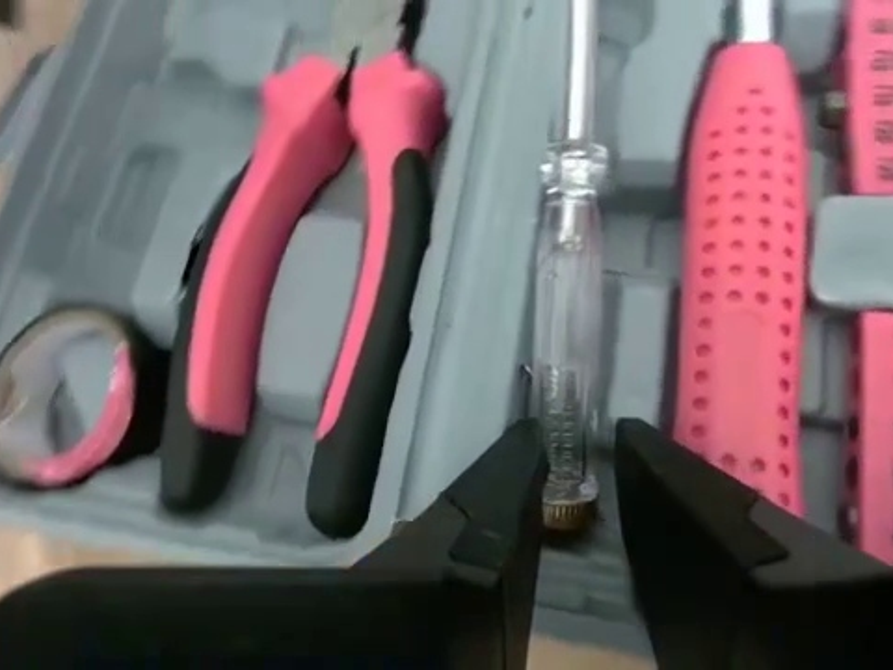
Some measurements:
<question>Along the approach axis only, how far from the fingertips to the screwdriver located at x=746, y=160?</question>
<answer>16 millimeters</answer>
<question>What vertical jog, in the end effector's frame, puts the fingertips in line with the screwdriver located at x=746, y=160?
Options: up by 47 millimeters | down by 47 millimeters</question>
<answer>up by 47 millimeters</answer>
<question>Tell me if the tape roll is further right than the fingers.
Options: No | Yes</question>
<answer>No</answer>
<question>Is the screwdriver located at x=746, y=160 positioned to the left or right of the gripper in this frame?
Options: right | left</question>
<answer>right</answer>
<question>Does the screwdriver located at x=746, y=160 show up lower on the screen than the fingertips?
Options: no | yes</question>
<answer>no</answer>
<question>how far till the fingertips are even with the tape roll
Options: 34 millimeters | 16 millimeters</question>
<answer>16 millimeters</answer>
